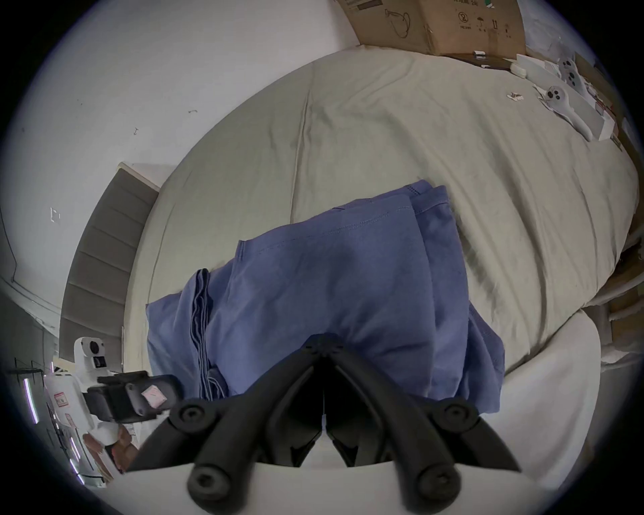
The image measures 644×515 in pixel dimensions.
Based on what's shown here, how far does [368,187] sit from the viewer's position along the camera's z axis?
0.17 metres

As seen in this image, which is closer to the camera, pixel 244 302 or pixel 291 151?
pixel 244 302

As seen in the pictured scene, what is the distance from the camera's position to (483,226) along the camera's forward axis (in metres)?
0.11

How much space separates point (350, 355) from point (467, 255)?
0.11 metres

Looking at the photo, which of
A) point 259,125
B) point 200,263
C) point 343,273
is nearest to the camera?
point 343,273

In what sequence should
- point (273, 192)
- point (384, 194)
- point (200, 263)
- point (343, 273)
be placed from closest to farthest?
point (343, 273) → point (384, 194) → point (273, 192) → point (200, 263)

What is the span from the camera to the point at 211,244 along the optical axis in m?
0.26

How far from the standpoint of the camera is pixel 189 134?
758 mm

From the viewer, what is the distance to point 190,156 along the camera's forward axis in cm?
70.8

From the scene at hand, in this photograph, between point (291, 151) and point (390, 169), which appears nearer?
point (390, 169)

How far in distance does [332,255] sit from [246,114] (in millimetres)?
688

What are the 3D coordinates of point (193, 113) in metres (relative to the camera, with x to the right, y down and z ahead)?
(-0.686, -0.773, 0.666)

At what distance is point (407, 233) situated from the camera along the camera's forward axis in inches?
4.85

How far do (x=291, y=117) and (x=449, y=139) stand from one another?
303 mm

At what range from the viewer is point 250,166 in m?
0.30

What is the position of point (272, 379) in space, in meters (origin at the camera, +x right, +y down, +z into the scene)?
(-0.020, 0.048, 0.064)

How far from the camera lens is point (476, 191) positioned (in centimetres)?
12.4

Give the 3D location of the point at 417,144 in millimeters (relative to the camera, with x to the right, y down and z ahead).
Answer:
(103, -123, 166)

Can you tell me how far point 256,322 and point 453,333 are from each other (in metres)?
0.15

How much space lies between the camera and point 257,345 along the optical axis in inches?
5.67

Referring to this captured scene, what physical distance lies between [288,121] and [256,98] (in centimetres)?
55.0

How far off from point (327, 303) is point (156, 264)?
0.52m

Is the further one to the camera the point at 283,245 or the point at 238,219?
the point at 238,219
